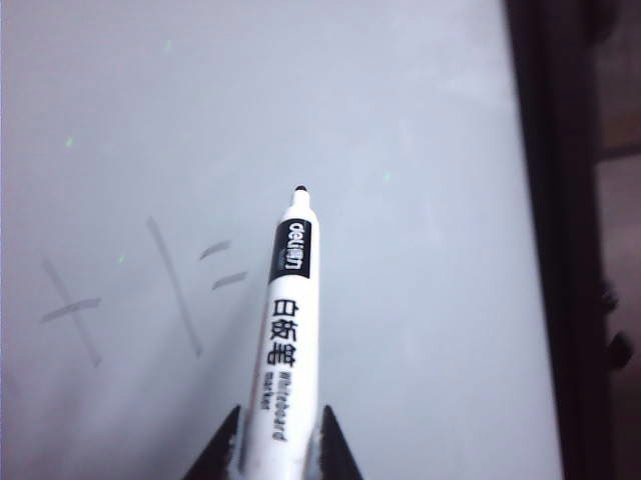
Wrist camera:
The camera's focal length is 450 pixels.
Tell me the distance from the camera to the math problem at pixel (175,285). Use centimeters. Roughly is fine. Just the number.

36

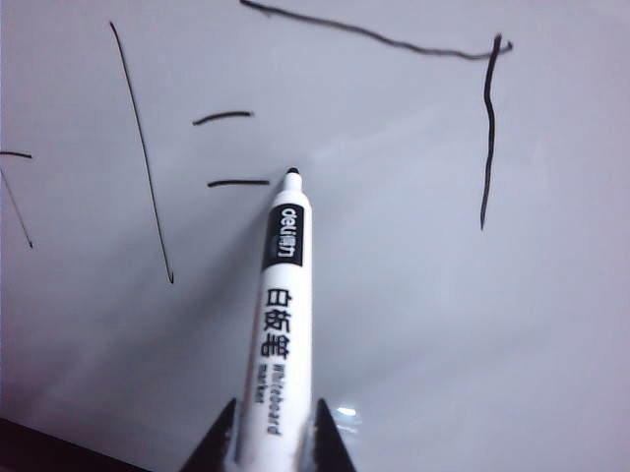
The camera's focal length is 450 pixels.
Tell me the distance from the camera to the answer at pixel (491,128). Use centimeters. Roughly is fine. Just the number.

14

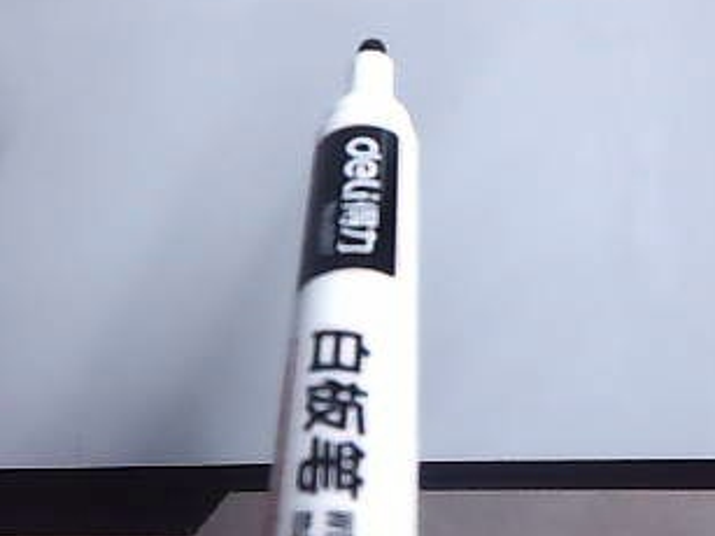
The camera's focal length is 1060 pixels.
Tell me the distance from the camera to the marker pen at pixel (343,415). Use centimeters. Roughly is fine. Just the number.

11

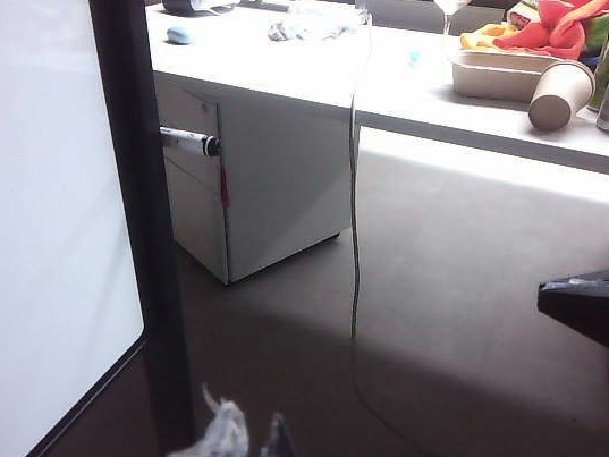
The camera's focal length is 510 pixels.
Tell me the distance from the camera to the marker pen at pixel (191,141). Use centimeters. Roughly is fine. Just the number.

40

